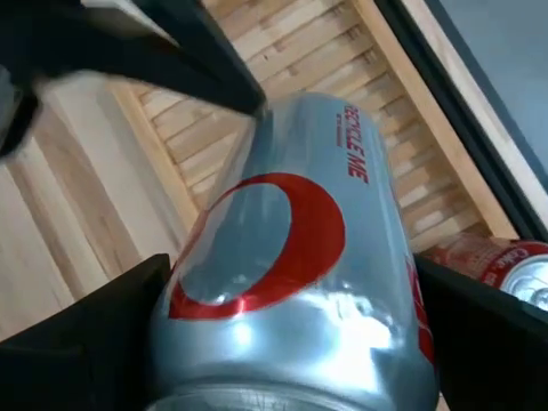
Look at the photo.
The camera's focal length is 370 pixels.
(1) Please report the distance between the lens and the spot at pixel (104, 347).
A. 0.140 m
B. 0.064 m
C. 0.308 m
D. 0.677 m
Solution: B. 0.064 m
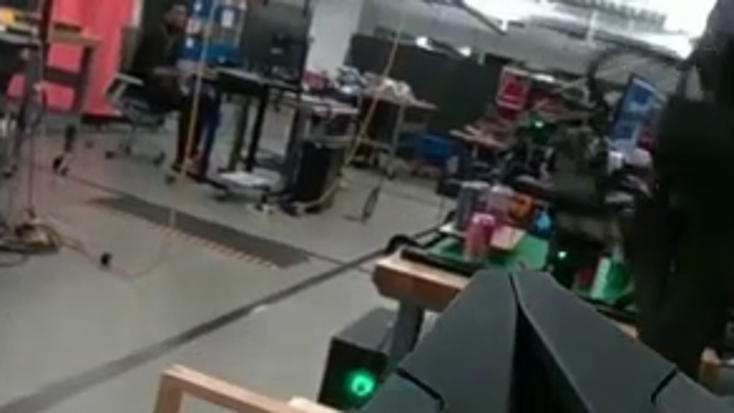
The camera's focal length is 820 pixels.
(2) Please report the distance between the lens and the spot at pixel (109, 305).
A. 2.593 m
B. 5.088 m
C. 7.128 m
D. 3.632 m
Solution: D. 3.632 m
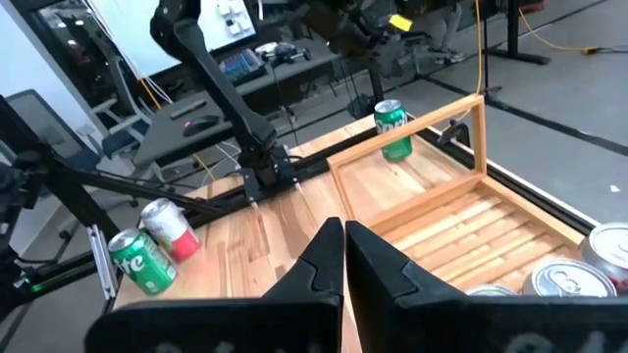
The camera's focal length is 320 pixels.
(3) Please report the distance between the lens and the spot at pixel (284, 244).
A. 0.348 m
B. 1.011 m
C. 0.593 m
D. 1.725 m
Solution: C. 0.593 m
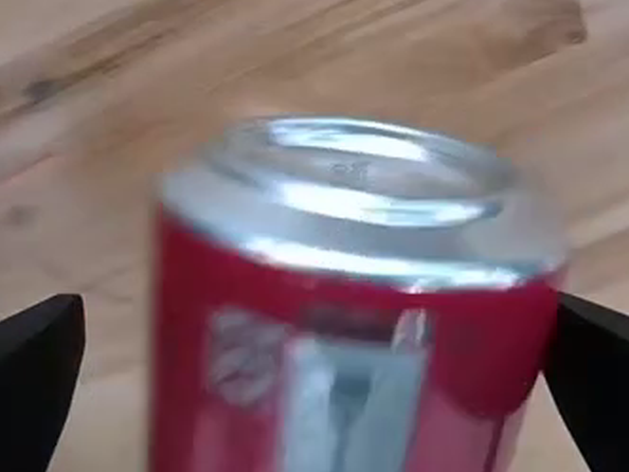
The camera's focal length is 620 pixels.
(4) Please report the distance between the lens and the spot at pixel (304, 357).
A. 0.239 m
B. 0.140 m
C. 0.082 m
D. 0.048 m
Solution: C. 0.082 m
